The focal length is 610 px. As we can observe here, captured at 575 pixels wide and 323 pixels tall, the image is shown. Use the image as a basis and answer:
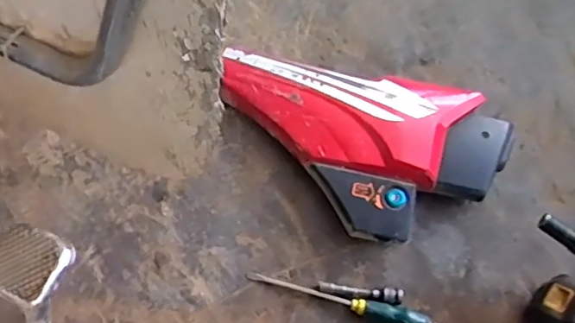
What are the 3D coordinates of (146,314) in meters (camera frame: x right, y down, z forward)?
(-0.185, 0.201, 0.800)

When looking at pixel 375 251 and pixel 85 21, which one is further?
pixel 375 251

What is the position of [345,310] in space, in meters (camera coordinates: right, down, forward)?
(0.079, 0.201, 0.821)

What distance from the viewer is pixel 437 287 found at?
0.83m

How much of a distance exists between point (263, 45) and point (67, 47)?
0.43 metres

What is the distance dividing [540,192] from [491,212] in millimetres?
85

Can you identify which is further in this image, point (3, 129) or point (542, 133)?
point (542, 133)

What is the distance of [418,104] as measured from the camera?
2.872 ft

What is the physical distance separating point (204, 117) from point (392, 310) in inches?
17.11

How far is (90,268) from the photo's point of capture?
81.5 centimetres

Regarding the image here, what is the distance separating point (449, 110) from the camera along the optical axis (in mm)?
946

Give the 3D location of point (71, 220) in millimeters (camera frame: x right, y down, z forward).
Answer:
(-295, 81, 831)

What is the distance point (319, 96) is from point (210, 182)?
0.20m

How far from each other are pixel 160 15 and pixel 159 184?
0.42m

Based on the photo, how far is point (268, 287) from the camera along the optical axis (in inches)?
32.64

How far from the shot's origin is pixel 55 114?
2.899 feet

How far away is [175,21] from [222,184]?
427mm

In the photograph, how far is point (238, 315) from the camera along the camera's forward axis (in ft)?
2.67

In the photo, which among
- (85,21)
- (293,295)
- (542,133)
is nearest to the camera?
(85,21)

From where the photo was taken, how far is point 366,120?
85.5 cm

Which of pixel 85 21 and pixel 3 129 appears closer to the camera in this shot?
pixel 85 21

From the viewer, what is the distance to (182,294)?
81.3cm

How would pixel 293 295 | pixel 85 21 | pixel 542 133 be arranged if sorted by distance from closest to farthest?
pixel 85 21
pixel 293 295
pixel 542 133
